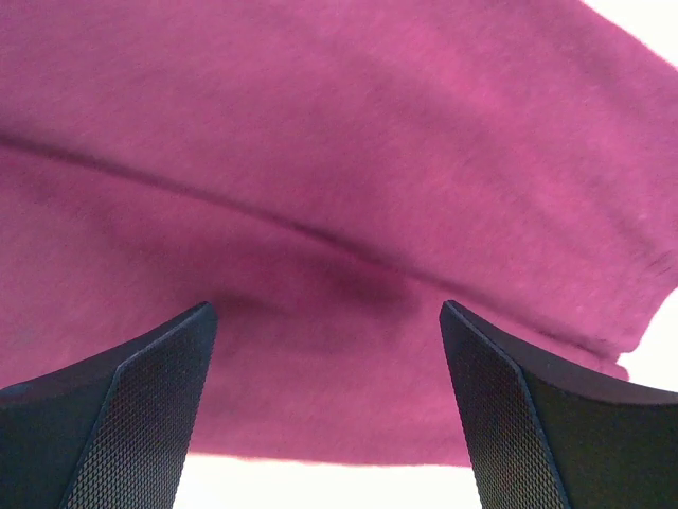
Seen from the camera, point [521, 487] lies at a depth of 8.5 centimeters.
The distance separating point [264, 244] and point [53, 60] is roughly 8.1 centimeters.
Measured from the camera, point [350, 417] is 18.6 centimeters away.
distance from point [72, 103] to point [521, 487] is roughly 15.2 centimeters
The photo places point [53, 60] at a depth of 11.6 centimeters.
